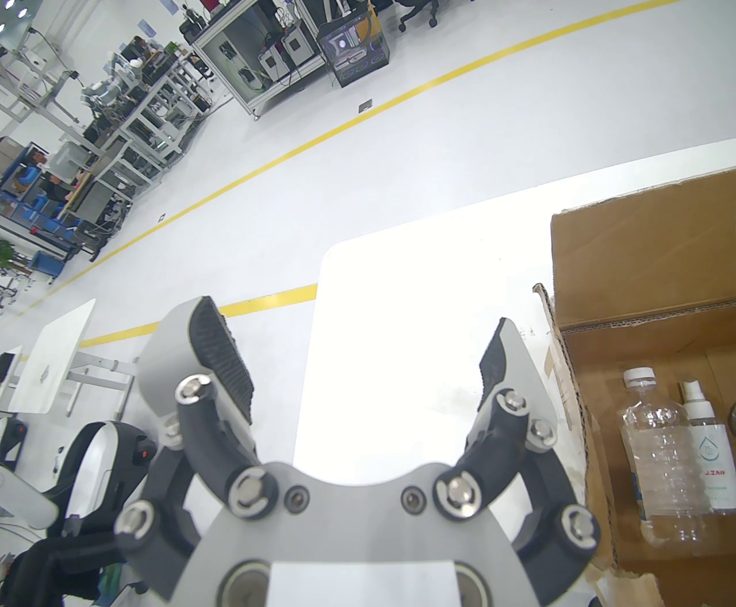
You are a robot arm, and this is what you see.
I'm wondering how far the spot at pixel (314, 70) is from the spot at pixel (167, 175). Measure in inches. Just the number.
103.3
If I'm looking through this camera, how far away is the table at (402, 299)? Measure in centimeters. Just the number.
53.5
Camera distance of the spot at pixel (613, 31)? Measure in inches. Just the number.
51.1
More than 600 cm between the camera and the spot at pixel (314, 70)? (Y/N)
N
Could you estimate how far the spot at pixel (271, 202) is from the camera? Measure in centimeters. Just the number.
215.1
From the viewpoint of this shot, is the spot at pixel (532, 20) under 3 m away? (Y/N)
Y
